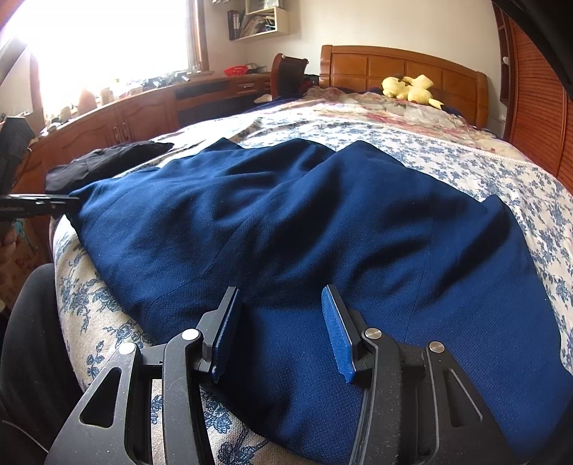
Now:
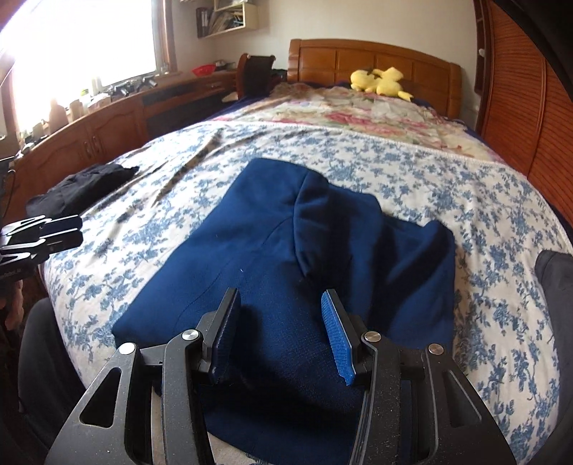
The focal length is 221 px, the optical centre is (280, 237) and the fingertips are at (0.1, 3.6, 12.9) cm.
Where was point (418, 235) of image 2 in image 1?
[482, 208]
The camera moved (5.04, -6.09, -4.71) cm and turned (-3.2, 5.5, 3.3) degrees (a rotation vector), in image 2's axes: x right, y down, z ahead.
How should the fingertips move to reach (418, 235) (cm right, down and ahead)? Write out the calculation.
Same point in image 1: (482, 208)
Lens distortion: too large to triangulate
Depth: about 24.2 cm
Right of the camera: about 17.6 cm
Down from the camera: about -0.2 cm
Offset = (right, down, depth) - fingertips = (17.6, -0.2, 24.2) - (0.1, 3.6, 12.9) = (17.5, -3.8, 11.3) cm
Would closing now pinch that exact spot? no
